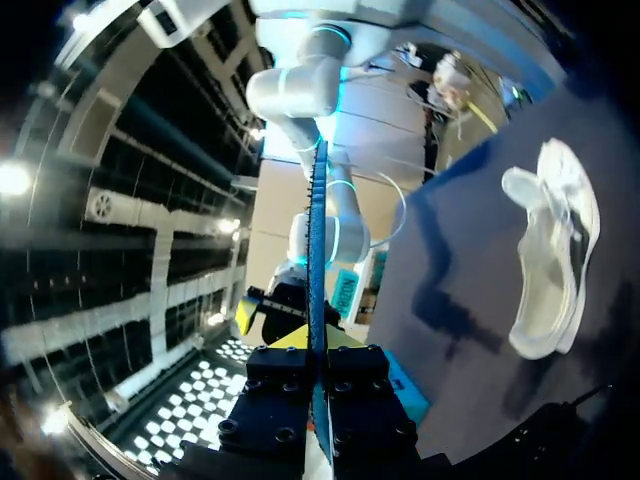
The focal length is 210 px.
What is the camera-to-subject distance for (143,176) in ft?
10.641

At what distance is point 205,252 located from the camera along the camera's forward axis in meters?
6.147

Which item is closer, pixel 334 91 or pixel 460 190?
pixel 334 91

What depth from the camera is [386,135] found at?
2133 millimetres

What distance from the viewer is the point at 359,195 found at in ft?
7.111

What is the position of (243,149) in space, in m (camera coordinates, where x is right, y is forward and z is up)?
(-2.495, 6.251, 3.195)

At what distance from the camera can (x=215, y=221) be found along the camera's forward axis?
20.405ft

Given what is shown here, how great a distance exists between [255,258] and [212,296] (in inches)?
214.00

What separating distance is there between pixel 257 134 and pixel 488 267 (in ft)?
24.676

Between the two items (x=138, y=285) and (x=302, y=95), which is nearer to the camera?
(x=302, y=95)

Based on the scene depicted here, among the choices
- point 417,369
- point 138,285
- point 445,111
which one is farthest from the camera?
point 138,285

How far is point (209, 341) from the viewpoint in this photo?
21.297 ft

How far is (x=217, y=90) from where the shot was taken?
163.71 inches

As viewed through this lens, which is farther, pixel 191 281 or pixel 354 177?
pixel 191 281

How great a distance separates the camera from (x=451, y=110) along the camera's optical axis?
5.160 ft

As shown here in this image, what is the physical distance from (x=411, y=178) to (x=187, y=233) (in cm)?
558.7

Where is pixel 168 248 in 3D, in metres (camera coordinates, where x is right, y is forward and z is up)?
(-3.902, 4.520, -0.090)

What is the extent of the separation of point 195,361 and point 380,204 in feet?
24.560

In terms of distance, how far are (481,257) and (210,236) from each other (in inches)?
275.08

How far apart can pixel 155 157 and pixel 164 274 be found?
2976 mm

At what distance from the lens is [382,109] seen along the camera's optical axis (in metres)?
2.096

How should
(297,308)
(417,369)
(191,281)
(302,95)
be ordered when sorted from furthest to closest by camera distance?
1. (191,281)
2. (417,369)
3. (302,95)
4. (297,308)

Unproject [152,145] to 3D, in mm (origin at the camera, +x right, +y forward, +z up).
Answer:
(-3605, 3157, 2168)
